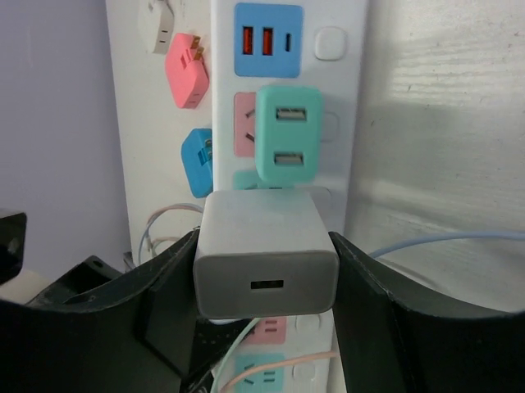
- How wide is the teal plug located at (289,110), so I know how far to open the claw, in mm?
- approx. 29 mm
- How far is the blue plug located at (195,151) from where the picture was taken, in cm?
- approx. 32.9 cm
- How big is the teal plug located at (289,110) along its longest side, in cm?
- approx. 4.4 cm
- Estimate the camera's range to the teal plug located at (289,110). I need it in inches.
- approx. 5.7 in
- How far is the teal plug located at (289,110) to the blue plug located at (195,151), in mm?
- approx. 203 mm
